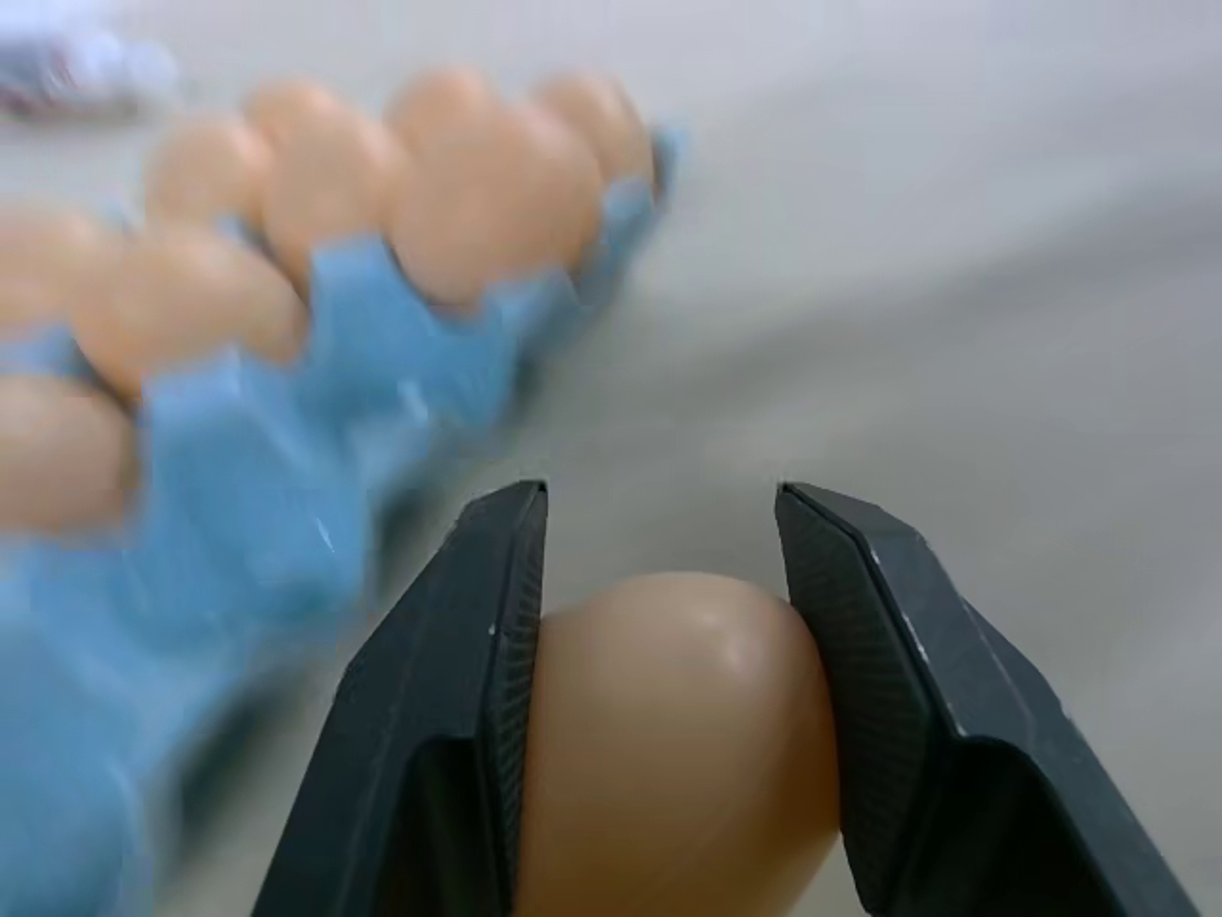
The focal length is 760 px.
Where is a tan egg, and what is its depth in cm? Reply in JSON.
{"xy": [499, 205], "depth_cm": 16.5}
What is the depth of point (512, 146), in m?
0.167
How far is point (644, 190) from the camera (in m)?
0.195
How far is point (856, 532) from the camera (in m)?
0.080
